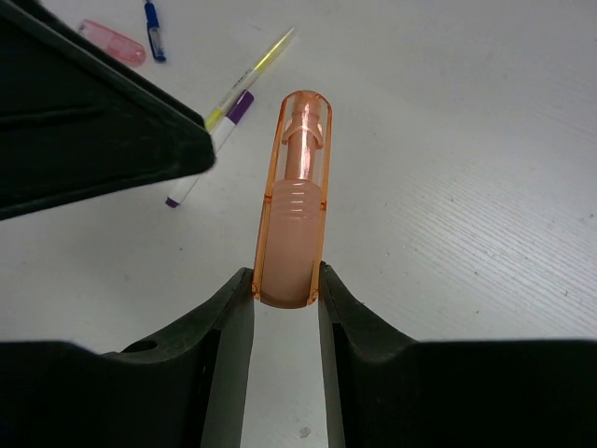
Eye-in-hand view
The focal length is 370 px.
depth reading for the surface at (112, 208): 340 mm
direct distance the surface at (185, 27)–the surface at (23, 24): 309 mm
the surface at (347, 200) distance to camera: 297 mm
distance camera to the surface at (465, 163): 283 mm
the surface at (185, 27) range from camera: 358 mm
